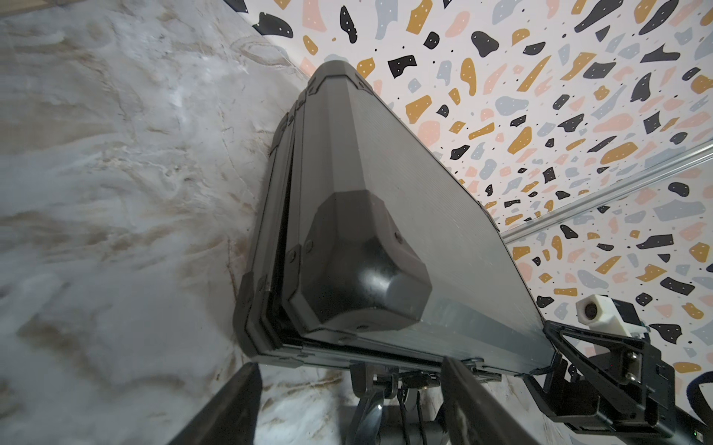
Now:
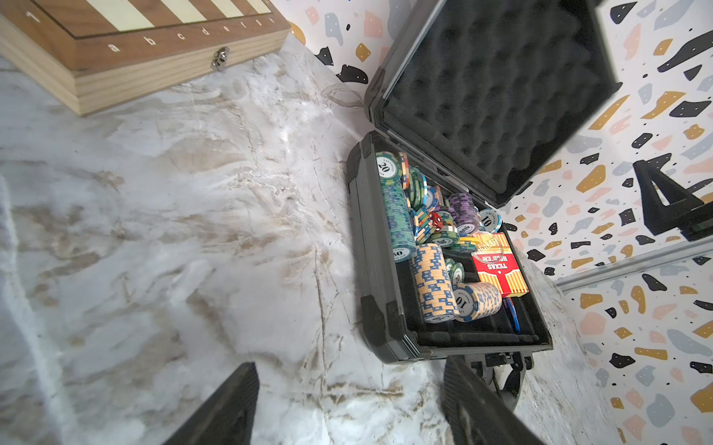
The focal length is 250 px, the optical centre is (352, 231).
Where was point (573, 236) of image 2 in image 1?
[506, 195]
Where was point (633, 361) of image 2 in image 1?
[552, 300]
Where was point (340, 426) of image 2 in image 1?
[267, 433]
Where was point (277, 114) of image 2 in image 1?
[165, 70]
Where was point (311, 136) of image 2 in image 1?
[218, 100]
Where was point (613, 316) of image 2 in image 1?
[538, 264]
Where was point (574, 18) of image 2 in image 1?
out of view
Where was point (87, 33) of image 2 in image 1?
out of view
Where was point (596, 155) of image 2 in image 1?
[524, 117]
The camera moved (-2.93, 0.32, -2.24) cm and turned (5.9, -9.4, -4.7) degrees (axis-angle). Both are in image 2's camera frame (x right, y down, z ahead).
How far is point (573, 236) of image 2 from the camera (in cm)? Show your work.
Match in image 1: (506, 195)
Lens distortion: small
With the camera's turn undone = (506, 195) rotated by (-5.9, 9.4, 4.7) degrees = (570, 234)
Shift in x = 570 - 573 = -3 px, too small to triangulate
Depth by eye: about 61.8 cm
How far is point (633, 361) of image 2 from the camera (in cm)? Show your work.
Match in image 1: (552, 300)
Lens distortion: small, but non-square pixels can throw off triangulation
Depth by eye: about 58.2 cm
